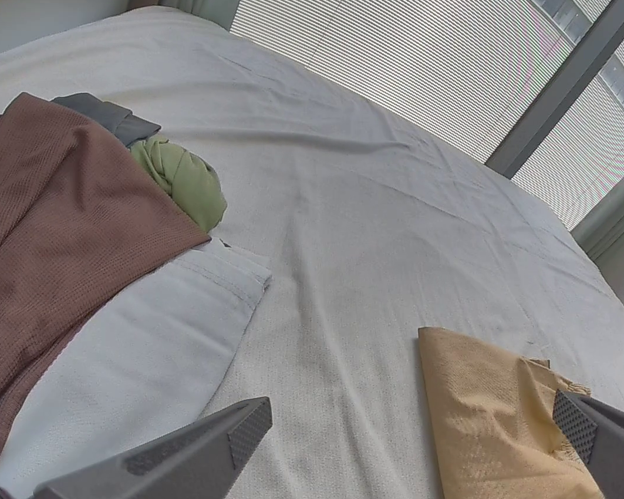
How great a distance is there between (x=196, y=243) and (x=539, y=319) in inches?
21.49

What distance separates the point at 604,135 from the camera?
3.303 ft

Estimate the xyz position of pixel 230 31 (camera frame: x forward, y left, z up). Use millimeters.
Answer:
(1023, 350, 797)

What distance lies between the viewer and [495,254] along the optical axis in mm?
555

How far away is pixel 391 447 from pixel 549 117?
148.1cm

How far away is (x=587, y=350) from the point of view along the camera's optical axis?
0.423m

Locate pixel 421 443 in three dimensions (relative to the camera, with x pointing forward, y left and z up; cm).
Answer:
(23.4, -8.8, -17.7)

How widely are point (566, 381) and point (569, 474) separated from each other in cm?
13.7

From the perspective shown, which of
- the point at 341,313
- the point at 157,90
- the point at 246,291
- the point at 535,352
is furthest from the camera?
the point at 157,90

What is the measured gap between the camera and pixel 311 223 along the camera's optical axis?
39.7cm

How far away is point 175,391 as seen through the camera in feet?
0.642

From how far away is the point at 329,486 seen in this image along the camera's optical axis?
0.629ft

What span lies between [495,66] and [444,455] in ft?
4.644

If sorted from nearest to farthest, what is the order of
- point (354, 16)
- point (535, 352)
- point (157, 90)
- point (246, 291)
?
point (246, 291), point (535, 352), point (157, 90), point (354, 16)

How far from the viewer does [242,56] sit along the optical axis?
0.787m

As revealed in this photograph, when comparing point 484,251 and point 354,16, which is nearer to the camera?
point 484,251

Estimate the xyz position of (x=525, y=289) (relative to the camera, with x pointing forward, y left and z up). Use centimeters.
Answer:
(50.2, -41.8, -8.2)

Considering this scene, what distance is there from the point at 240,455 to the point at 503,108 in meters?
1.549

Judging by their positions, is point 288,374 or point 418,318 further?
point 418,318

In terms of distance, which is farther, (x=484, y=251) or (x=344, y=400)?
(x=484, y=251)

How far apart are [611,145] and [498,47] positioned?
857mm

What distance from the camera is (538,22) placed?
84.5cm

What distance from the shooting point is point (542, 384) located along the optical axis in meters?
0.277
